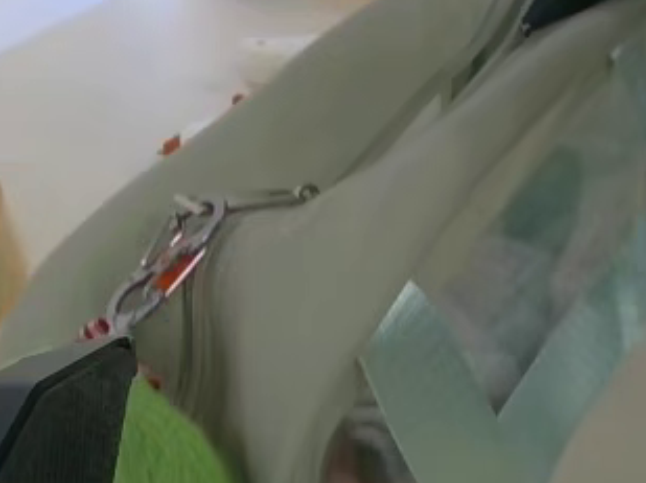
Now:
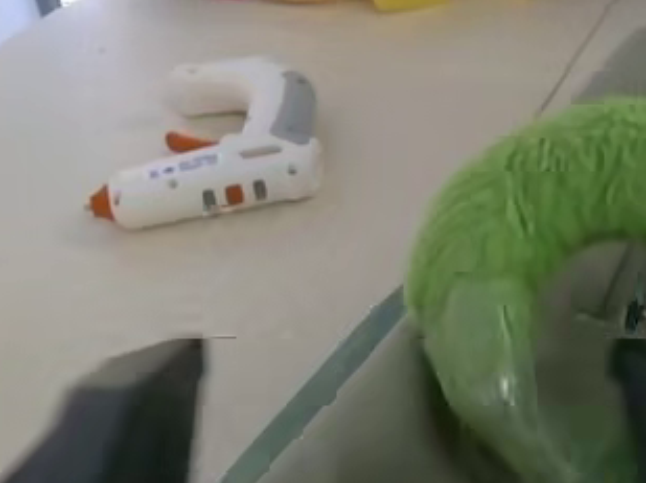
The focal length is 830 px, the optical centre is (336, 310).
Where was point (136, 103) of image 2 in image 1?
[207, 69]
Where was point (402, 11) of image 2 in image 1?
hidden
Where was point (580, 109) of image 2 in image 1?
moved
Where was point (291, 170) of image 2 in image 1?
hidden
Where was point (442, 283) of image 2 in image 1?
moved
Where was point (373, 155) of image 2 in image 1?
hidden
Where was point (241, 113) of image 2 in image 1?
hidden
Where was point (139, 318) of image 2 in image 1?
hidden
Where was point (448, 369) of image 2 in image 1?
moved
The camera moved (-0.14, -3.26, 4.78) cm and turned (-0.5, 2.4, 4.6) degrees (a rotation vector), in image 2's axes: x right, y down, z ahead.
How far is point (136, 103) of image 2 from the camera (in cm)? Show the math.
In image 1: (207, 69)
Lens distortion: small
Corrected for the turn = (207, 69) rotated by (0.5, -2.4, -4.6) degrees = (151, 72)
Parallax in y = 72 - 103 = -31 px
Pixels from centre = 72 - 310 = -238 px
Depth = (focal length * move down - pixels from centre * move ahead) / parallax = (830 * (-3.26) - (-238) * 4.78) / (-31) = (-2705.8 - (-1137.64)) / (-31) = -1568.16 / (-31) = 50.6 cm
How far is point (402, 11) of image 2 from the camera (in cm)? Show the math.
In image 1: hidden, so can't triangulate
Estimated depth ~ 58.5 cm
